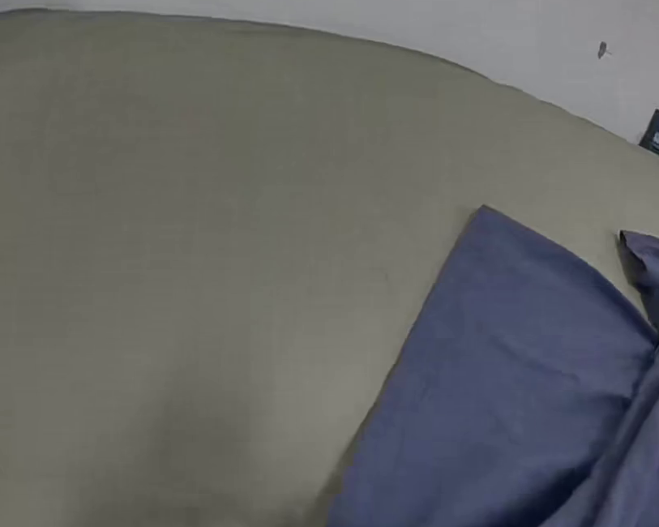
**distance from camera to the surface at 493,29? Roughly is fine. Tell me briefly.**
From the lens, the surface at 493,29 is about 0.95 metres away.

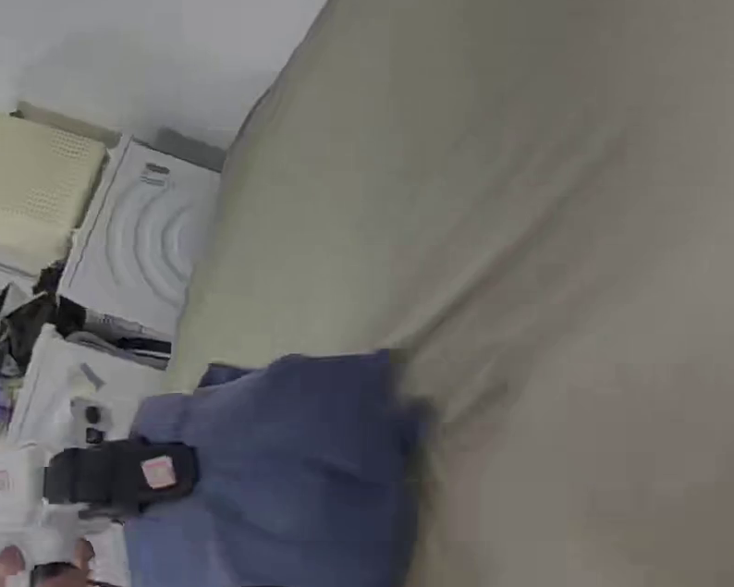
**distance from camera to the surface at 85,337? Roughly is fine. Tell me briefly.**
From the lens, the surface at 85,337 is about 1.23 metres away.

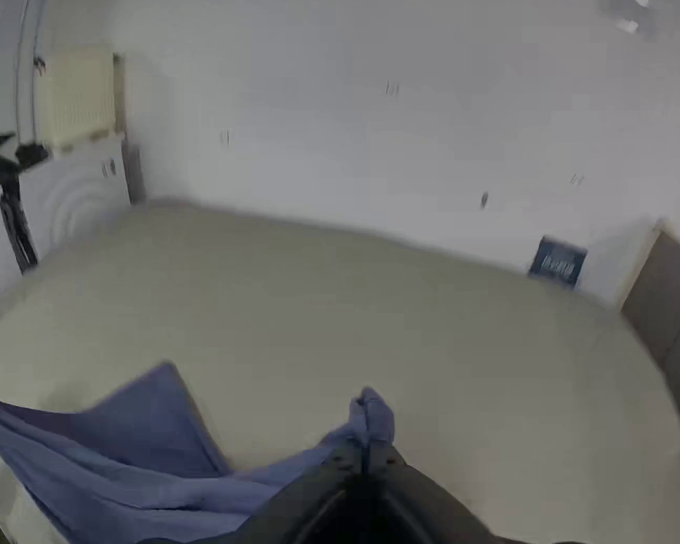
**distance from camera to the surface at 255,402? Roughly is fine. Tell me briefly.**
From the lens, the surface at 255,402 is about 0.42 metres away.

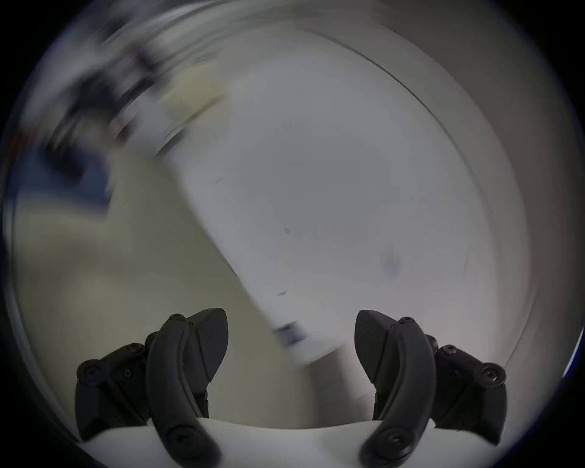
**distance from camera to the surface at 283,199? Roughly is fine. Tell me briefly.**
From the lens, the surface at 283,199 is about 1.21 metres away.

